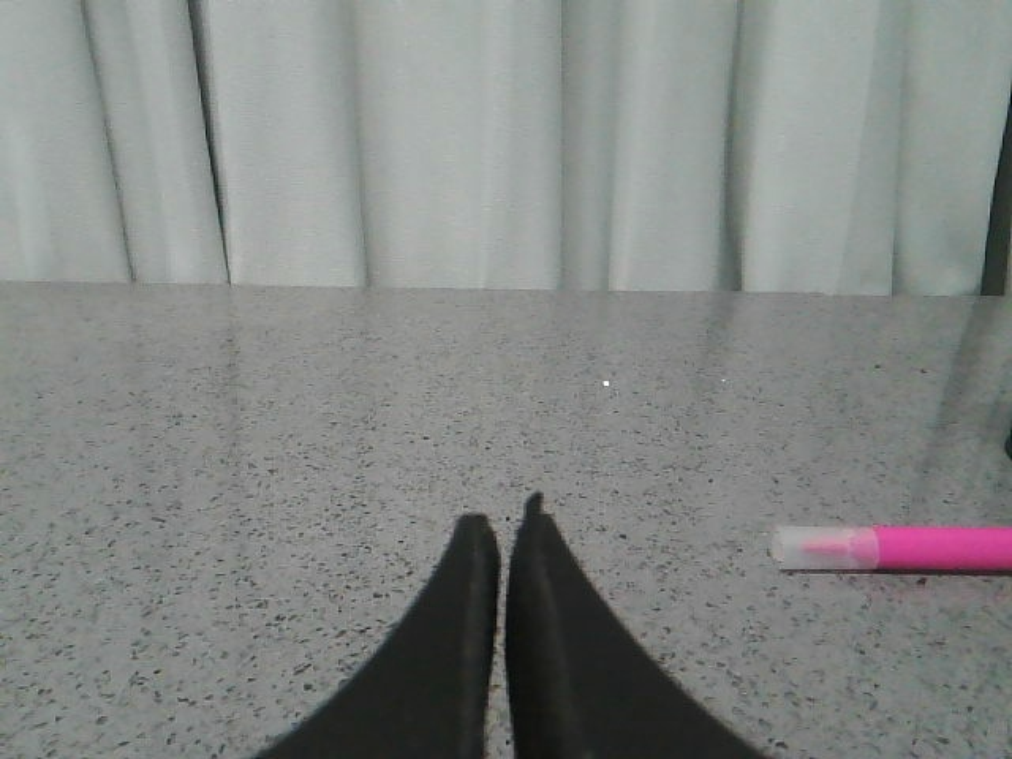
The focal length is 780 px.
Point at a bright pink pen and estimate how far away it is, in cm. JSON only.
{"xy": [936, 549], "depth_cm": 28.6}
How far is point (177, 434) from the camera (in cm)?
37.7
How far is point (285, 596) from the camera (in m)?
0.265
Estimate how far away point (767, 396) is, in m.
0.445
